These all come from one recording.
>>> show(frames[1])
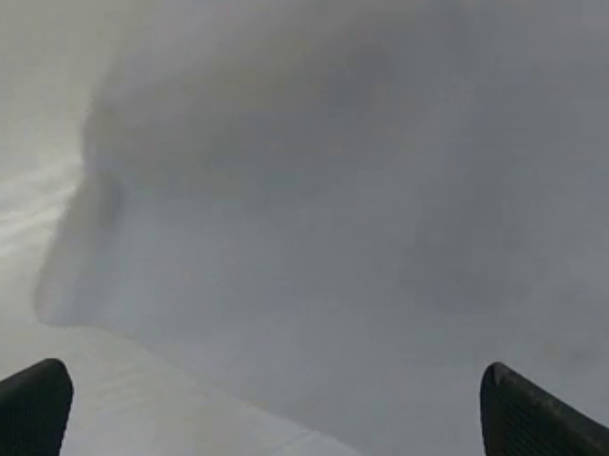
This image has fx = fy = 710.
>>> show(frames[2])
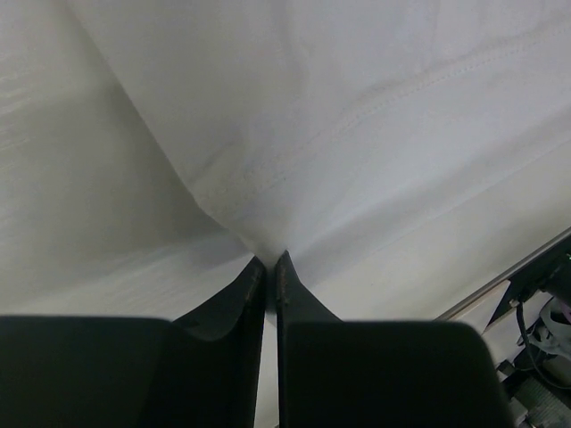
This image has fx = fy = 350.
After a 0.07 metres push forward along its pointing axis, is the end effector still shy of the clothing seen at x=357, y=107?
No.

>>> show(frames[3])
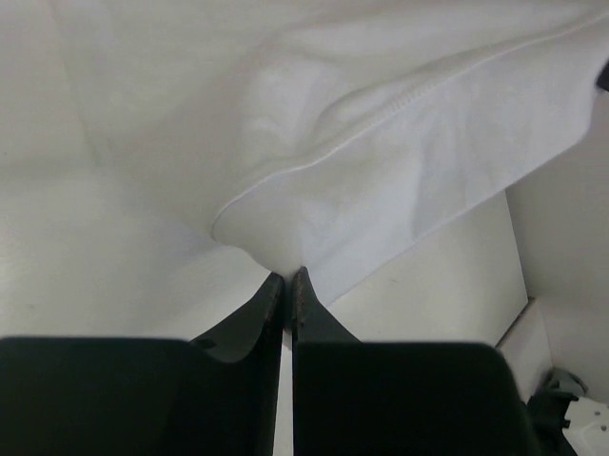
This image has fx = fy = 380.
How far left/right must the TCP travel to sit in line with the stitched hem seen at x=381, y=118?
Right: 0.045 metres.

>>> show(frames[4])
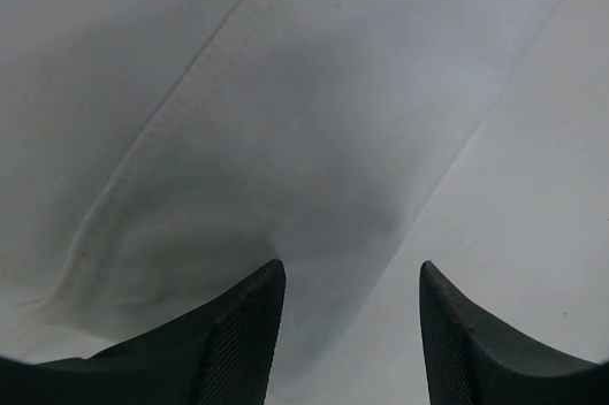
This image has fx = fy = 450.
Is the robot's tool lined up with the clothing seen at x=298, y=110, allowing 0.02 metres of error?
No.

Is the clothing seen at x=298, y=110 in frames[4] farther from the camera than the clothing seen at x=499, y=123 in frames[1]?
No.

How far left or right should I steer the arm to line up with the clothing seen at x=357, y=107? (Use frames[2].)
Right: 0.036 metres.

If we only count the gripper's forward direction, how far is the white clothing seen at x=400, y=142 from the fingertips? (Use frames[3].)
Approximately 0.077 metres.

